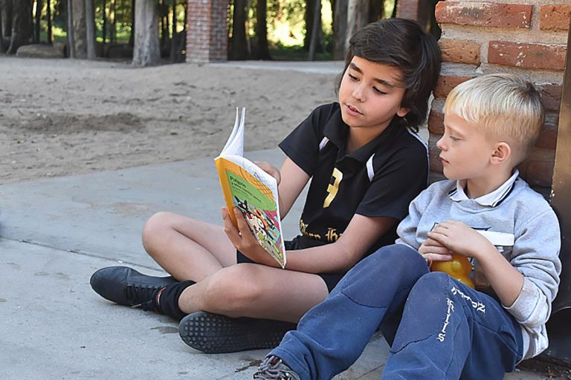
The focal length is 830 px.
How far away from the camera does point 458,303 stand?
82.0 inches

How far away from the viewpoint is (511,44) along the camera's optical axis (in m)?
2.60

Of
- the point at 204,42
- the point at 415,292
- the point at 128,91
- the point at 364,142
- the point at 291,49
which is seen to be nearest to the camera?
the point at 415,292

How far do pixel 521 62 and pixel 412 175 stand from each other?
0.49 m

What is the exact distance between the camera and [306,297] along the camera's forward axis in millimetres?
2572

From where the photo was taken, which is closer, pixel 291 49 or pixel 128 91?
pixel 128 91

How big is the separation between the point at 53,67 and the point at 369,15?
7.60 meters

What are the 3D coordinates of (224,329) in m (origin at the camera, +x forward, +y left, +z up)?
(2.57, 0.19, -0.43)

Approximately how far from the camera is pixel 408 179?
262cm

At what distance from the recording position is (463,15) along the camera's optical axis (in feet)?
8.82

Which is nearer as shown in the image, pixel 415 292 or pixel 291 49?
pixel 415 292

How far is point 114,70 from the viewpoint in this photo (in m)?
12.8

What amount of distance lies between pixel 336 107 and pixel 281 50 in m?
20.9

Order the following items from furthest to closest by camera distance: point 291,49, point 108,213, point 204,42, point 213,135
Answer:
point 291,49
point 204,42
point 213,135
point 108,213

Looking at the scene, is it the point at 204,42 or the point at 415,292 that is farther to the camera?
the point at 204,42

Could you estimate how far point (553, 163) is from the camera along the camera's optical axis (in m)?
2.55

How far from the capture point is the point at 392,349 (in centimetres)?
205

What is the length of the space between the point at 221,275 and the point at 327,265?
13.4 inches

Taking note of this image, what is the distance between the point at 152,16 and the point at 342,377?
12.6 m

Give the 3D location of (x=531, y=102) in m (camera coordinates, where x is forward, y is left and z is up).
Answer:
(2.35, -0.70, 0.25)

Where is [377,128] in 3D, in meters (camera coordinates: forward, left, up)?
(2.73, -0.30, 0.20)

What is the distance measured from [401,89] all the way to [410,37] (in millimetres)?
167

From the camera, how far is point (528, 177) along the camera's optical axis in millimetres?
2600
